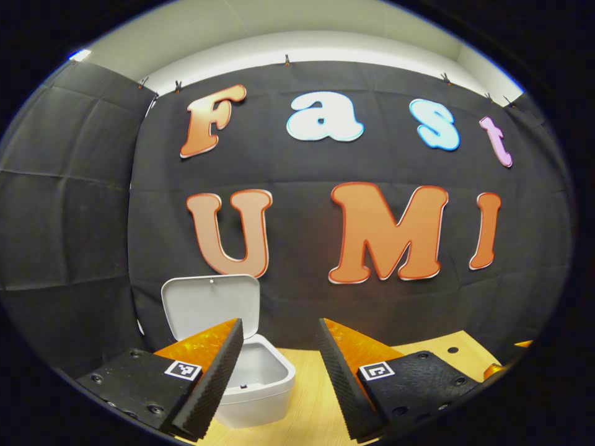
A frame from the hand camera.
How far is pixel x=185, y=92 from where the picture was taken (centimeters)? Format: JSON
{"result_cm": 69.1}
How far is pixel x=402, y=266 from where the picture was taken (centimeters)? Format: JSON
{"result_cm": 55.5}
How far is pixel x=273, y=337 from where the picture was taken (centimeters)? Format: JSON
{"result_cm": 68.2}
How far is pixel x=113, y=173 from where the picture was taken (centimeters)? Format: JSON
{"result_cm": 53.2}
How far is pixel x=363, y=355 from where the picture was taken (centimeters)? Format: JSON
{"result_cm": 8.2}
